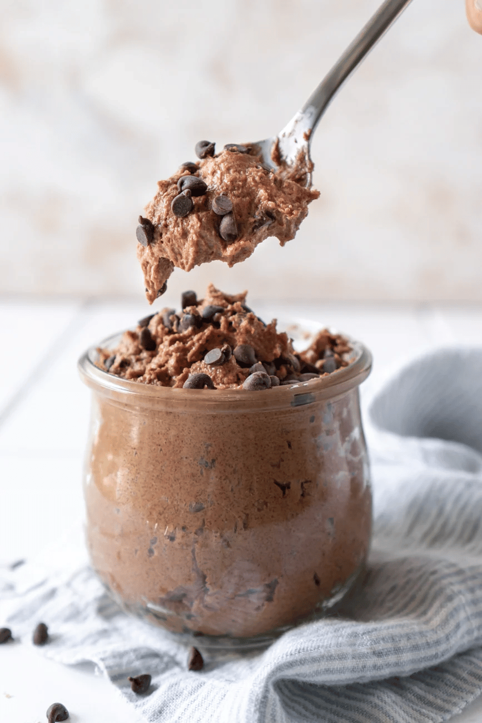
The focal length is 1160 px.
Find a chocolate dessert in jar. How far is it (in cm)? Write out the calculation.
Position in the image: (227, 471)
Endpoints: (209, 289), (244, 645)
Span in the image = sqrt((244 - 209)^2 + (645 - 289)^2) = 358 px
Physical span ≈ 9.7 cm
Distance from the camera = focal length * physical span / span in the image = 1160 * 9.7 / 358 = 31.4 cm
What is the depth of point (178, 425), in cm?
30.6
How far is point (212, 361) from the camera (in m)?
0.319
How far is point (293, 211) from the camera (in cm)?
31.2
